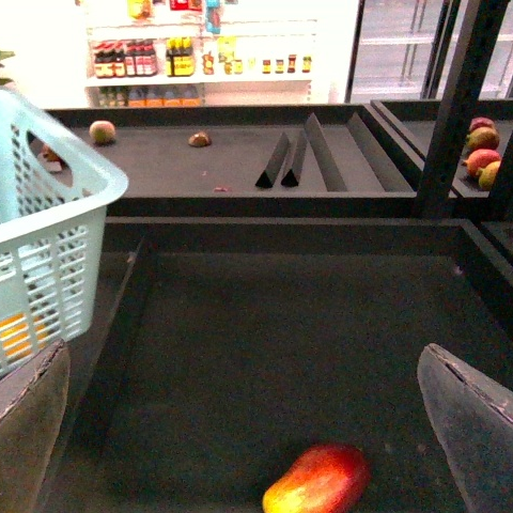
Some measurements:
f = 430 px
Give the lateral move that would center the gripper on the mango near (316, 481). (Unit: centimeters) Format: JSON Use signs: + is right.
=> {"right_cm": 9.8}
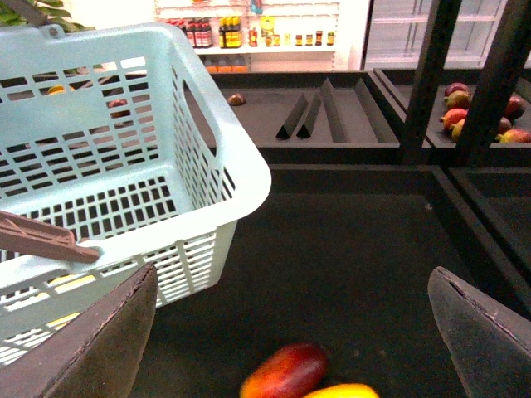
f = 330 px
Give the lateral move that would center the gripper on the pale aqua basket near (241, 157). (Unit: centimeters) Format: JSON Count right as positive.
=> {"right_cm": -2.6}
